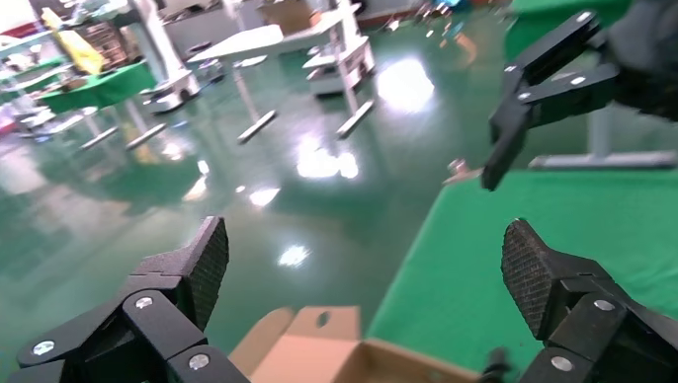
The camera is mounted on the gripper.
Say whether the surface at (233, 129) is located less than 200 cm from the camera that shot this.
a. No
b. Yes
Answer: a. No
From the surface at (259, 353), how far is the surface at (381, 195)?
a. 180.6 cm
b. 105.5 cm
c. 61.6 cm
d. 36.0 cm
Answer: a. 180.6 cm
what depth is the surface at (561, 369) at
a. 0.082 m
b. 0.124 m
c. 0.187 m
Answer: a. 0.082 m
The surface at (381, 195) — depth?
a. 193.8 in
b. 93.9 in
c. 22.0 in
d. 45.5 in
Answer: b. 93.9 in
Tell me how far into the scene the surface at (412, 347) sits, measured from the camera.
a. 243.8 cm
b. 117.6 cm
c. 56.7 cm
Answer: c. 56.7 cm
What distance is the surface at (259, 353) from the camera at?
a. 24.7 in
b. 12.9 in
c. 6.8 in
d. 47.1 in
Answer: a. 24.7 in
